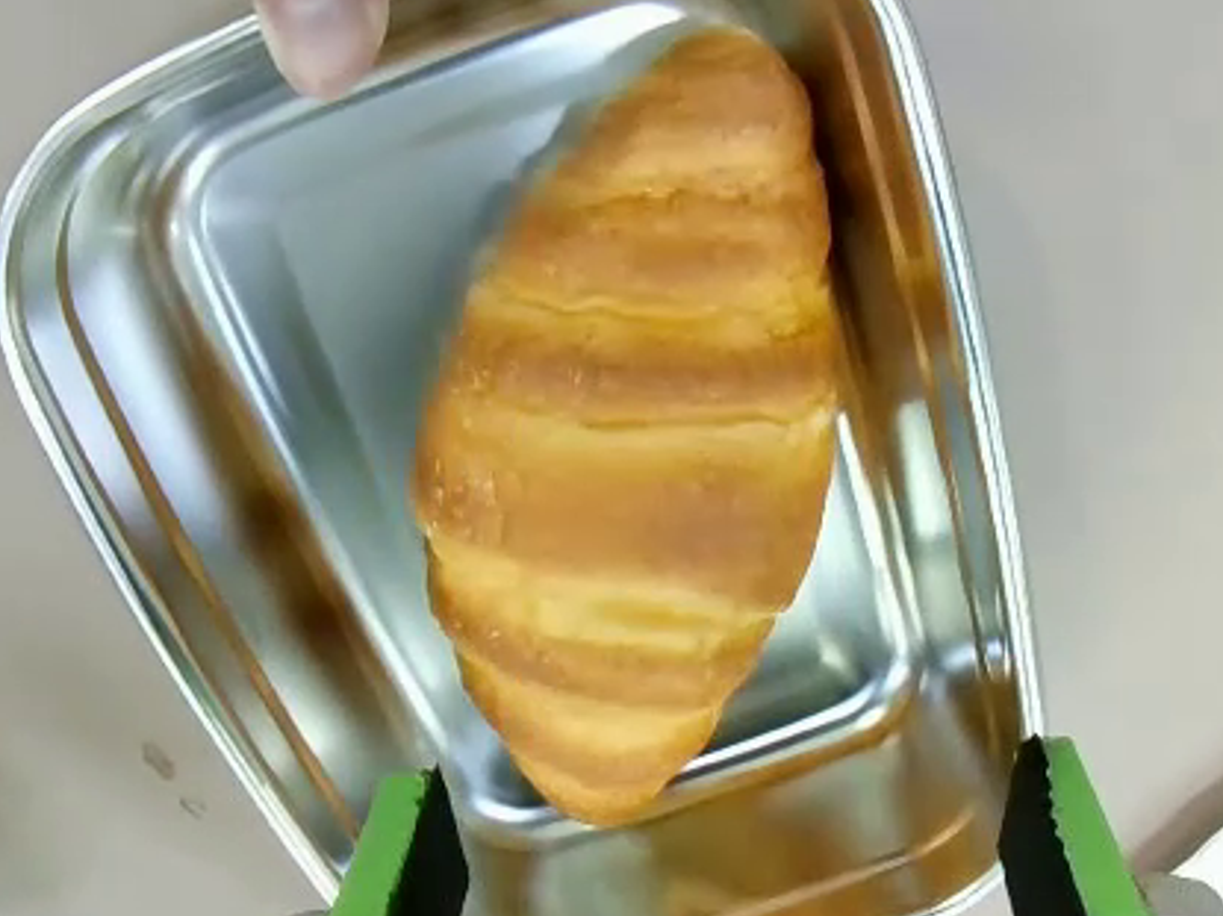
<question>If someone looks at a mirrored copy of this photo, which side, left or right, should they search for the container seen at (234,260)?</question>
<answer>right</answer>
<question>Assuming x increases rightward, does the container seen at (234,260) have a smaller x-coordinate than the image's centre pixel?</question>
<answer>yes</answer>
